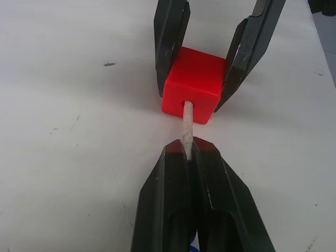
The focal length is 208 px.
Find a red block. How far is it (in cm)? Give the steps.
Position in the image: (193, 85)
Edge pixels: (167, 77), (221, 94)
Apparent size = sqrt((221 - 167)^2 + (94 - 77)^2) = 57 px
Physical size: about 2.8 cm
Distance from the camera = focal length * physical size / apparent size = 208 * 2.8 / 57 = 10.2 cm
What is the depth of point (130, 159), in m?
0.105
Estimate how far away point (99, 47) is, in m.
0.149
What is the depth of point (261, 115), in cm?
12.8
